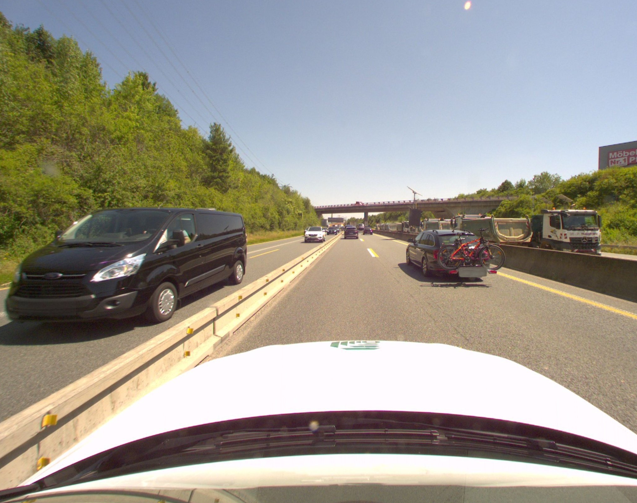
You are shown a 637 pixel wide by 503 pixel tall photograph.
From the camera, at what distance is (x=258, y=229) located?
4480 centimetres

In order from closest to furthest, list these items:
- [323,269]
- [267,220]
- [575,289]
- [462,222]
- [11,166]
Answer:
[575,289]
[323,269]
[11,166]
[462,222]
[267,220]

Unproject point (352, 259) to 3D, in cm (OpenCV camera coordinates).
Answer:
(167, 34, 1440)

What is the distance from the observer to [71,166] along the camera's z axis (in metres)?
16.8

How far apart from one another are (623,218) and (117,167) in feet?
150

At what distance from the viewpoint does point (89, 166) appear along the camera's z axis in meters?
17.6

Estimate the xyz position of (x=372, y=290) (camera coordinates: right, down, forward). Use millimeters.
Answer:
(1335, 908, 7411)

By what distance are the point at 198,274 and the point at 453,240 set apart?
6.11 m

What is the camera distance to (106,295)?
560cm

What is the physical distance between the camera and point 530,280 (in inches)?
317

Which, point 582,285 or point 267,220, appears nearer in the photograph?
point 582,285

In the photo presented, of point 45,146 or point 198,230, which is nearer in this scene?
point 198,230

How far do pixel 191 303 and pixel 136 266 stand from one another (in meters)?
1.15

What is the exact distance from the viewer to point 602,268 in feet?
21.9

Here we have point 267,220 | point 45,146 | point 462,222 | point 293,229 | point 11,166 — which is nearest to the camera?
point 11,166

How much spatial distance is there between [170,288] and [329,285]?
3.67 metres

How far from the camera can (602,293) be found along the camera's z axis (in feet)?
20.8

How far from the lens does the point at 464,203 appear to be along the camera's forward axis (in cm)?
7528

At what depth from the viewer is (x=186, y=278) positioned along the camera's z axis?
6101 mm

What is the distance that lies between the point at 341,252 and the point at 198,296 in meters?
12.8

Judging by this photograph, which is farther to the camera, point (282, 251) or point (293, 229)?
point (293, 229)

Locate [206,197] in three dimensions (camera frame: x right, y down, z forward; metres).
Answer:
(-10.03, -4.94, 28.64)

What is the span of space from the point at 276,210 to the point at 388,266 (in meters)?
47.7
